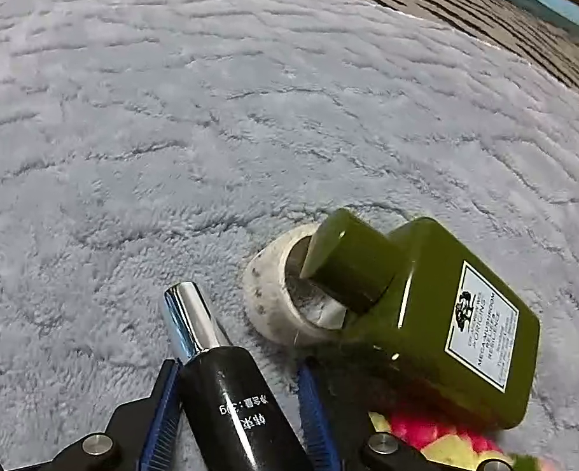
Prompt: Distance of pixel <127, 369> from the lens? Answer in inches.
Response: 4.1

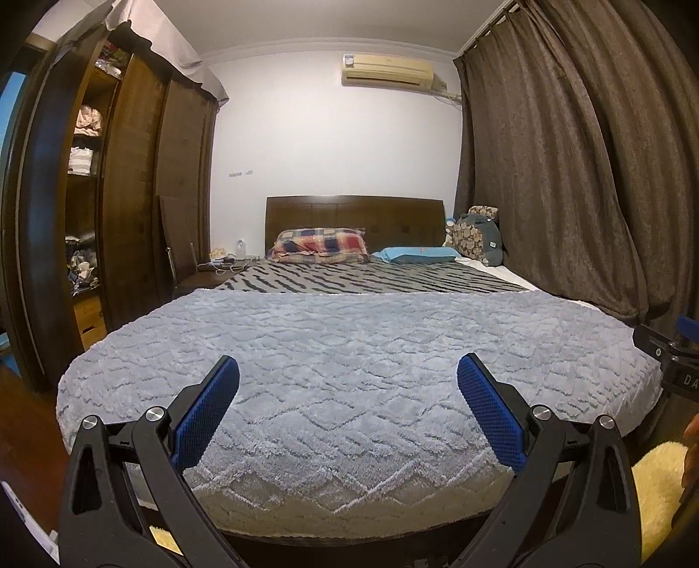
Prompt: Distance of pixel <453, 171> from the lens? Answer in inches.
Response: 82.7

